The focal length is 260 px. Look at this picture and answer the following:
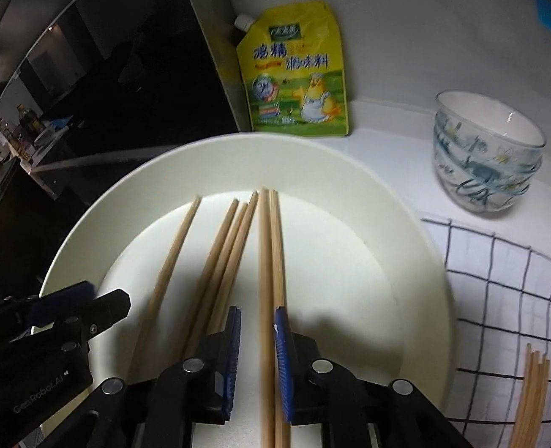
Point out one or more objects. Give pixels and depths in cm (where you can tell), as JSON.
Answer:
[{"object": "black-gridded white cloth", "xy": [509, 289]}, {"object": "shiny yellow plastic seasoning pouch", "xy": [295, 74], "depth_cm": 27.8}]

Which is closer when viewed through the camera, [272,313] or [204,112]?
[272,313]

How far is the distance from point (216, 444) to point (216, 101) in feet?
1.079

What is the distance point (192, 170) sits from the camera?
0.226 metres

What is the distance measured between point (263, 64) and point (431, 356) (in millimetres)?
325

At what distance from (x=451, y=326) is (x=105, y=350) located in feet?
0.816

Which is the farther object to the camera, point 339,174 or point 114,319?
point 339,174

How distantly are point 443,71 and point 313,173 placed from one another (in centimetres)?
22.3

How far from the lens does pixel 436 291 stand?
11.2 centimetres

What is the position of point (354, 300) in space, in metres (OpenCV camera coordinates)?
(0.055, 0.051, 0.167)

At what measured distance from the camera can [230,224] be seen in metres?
0.223

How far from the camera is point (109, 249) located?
0.714ft

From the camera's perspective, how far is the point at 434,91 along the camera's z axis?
0.803ft

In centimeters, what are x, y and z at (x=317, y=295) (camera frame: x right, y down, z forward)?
(3.0, 4.9, 17.4)

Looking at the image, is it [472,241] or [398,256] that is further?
[472,241]

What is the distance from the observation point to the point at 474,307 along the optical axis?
16.1 cm

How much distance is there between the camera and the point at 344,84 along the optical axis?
0.271m

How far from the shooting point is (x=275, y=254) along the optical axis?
0.195 meters
